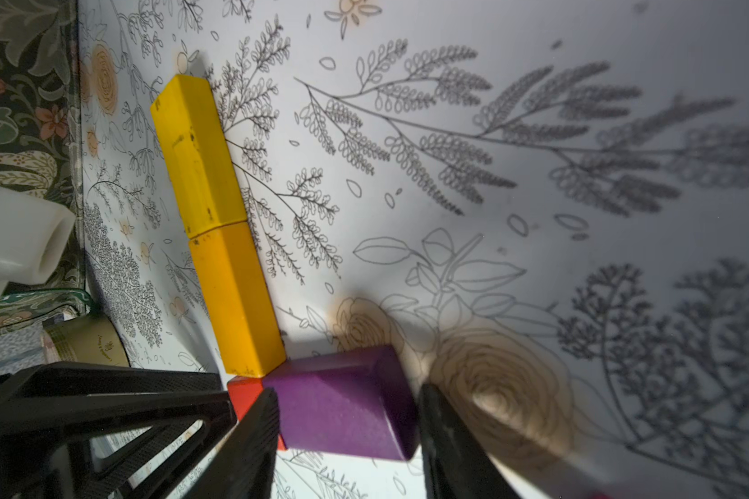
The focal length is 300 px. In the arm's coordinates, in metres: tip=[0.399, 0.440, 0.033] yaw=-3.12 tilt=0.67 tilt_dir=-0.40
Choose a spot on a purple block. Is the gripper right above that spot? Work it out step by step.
Purple block: at (346, 402)
Spot straight below the gripper: (350, 400)
Gap right in the image ≈ -0.001 m
Gap up in the image ≈ -0.002 m
Image right, in the arm's axes = (cos(yaw), sin(yaw)) = (cos(-3.12), sin(-3.12)) = (-1.000, -0.022)
Image up, in the arm's axes = (-sin(yaw), cos(yaw)) = (0.022, -1.000)
Move = gap right × image right + gap up × image up = -0.001 × (-1.000, -0.022) + (-0.002) × (0.022, -1.000) = (0.001, 0.002) m
New position = tip + move = (0.399, 0.440) + (0.001, 0.002) = (0.400, 0.442) m
Length of the move = √(0.001² + 0.002²) = 0.002 m
Lined up (within 0.02 m)? 0.002 < 0.02, so yes
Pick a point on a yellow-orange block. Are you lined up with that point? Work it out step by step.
Yellow-orange block: at (223, 248)
Spot straight below the gripper: (350, 400)
Gap right in the image ≈ -0.062 m
Gap up in the image ≈ 0.036 m
Image right, in the arm's axes = (cos(yaw), sin(yaw)) = (cos(-3.12), sin(-3.12)) = (-1.000, -0.022)
Image up, in the arm's axes = (-sin(yaw), cos(yaw)) = (0.022, -1.000)
Move = gap right × image right + gap up × image up = -0.062 × (-1.000, -0.022) + 0.036 × (0.022, -1.000) = (0.063, -0.035) m
New position = tip + move = (0.399, 0.440) + (0.063, -0.035) = (0.462, 0.405) m
Length of the move = √(0.063² + (-0.035)²) = 0.072 m
Lined up (within 0.02 m)? 0.072 ≥ 0.02, so no
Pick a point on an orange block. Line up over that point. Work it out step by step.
Orange block: at (244, 387)
Spot straight below the gripper: (350, 400)
Gap right in the image ≈ -0.054 m
Gap up in the image ≈ -0.021 m (measured in the arm's xy plane; from this camera angle, the point appears above the landing spot)
Image right, in the arm's axes = (cos(yaw), sin(yaw)) = (cos(-3.12), sin(-3.12)) = (-1.000, -0.022)
Image up, in the arm's axes = (-sin(yaw), cos(yaw)) = (0.022, -1.000)
Move = gap right × image right + gap up × image up = -0.054 × (-1.000, -0.022) + (-0.021) × (0.022, -1.000) = (0.054, 0.022) m
New position = tip + move = (0.399, 0.440) + (0.054, 0.022) = (0.453, 0.462) m
Length of the move = √(0.054² + 0.022²) = 0.058 m
Lined up before moving (within 0.02 m)? 0.058 ≥ 0.02, so no
